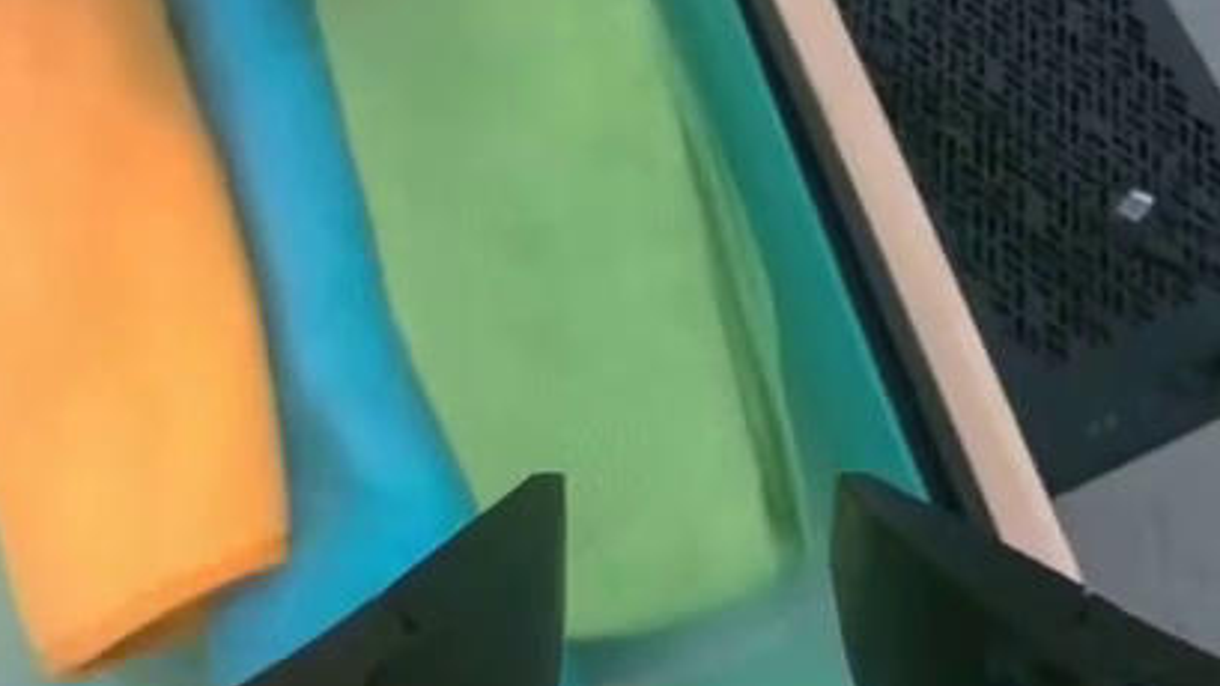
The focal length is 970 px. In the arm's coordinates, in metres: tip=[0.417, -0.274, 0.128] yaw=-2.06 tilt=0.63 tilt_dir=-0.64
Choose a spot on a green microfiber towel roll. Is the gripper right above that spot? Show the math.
Green microfiber towel roll: pixel (541, 219)
Where the gripper would land: (605, 547)
Gap right in the image ≈ -0.015 m
Gap up in the image ≈ 0.073 m
Image right, in the arm's axes = (cos(yaw), sin(yaw)) = (cos(-2.06), sin(-2.06)) = (-0.470, -0.883)
Image up, in the arm's axes = (-sin(yaw), cos(yaw)) = (0.883, -0.470)
Move = gap right × image right + gap up × image up = -0.015 × (-0.470, -0.883) + 0.073 × (0.883, -0.470) = (0.072, -0.021) m
Target = tip + move = (0.417, -0.274) + (0.072, -0.021) = (0.489, -0.295) m
Length of the move = √(0.072² + (-0.021)²) = 0.075 m
Lined up (within 0.02 m)? 0.075 ≥ 0.02, so no
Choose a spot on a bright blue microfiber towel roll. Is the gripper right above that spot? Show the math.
Bright blue microfiber towel roll: pixel (308, 275)
Where the gripper would land: (605, 547)
Gap right in the image ≈ -0.070 m
Gap up in the image ≈ 0.063 m
Image right, in the arm's axes = (cos(yaw), sin(yaw)) = (cos(-2.06), sin(-2.06)) = (-0.470, -0.883)
Image up, in the arm's axes = (-sin(yaw), cos(yaw)) = (0.883, -0.470)
Move = gap right × image right + gap up × image up = -0.070 × (-0.470, -0.883) + 0.063 × (0.883, -0.470) = (0.089, 0.032) m
Target = tip + move = (0.417, -0.274) + (0.089, 0.032) = (0.506, -0.242) m
Length of the move = √(0.089² + 0.032²) = 0.095 m
Lined up (within 0.02 m)? 0.095 ≥ 0.02, so no
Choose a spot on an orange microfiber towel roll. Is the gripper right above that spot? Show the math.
Orange microfiber towel roll: pixel (67, 249)
Where the gripper would land: (605, 547)
Gap right in the image ≈ -0.120 m
Gap up in the image ≈ 0.063 m
Image right, in the arm's axes = (cos(yaw), sin(yaw)) = (cos(-2.06), sin(-2.06)) = (-0.470, -0.883)
Image up, in the arm's axes = (-sin(yaw), cos(yaw)) = (0.883, -0.470)
Move = gap right × image right + gap up × image up = -0.120 × (-0.470, -0.883) + 0.063 × (0.883, -0.470) = (0.112, 0.076) m
Target = tip + move = (0.417, -0.274) + (0.112, 0.076) = (0.529, -0.198) m
Length of the move = √(0.112² + 0.076²) = 0.135 m
Lined up (within 0.02 m)? 0.135 ≥ 0.02, so no
